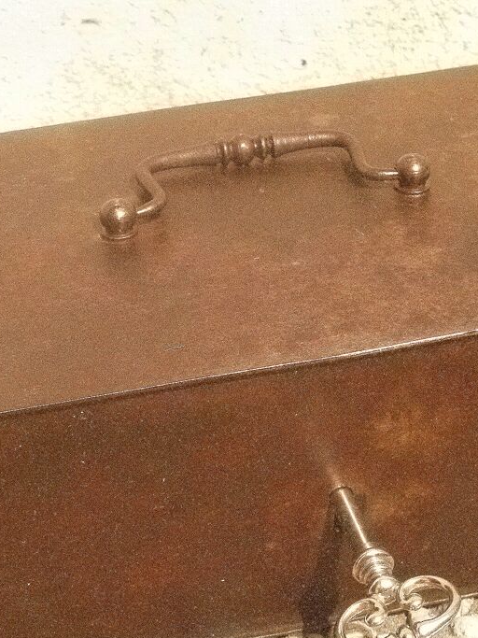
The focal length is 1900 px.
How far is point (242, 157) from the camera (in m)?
0.695
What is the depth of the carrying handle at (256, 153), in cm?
70.1
